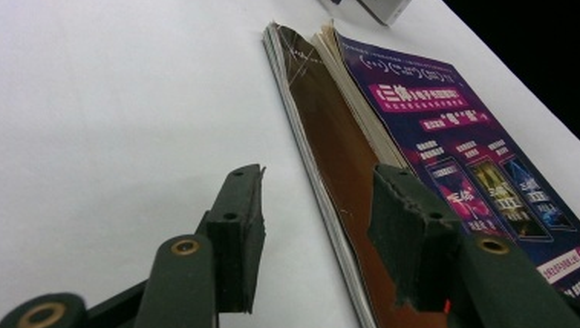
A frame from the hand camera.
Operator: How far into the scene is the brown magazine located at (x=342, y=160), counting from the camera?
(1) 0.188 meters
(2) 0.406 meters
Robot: 1
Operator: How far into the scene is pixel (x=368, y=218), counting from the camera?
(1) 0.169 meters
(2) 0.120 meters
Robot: 1
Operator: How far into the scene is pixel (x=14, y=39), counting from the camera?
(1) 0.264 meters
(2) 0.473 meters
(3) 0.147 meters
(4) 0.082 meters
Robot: 3
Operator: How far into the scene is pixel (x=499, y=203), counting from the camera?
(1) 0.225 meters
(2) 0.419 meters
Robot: 1
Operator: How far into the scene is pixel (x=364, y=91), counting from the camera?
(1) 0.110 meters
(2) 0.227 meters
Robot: 2
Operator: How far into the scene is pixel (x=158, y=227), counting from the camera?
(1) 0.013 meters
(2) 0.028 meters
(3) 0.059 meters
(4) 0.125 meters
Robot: 4
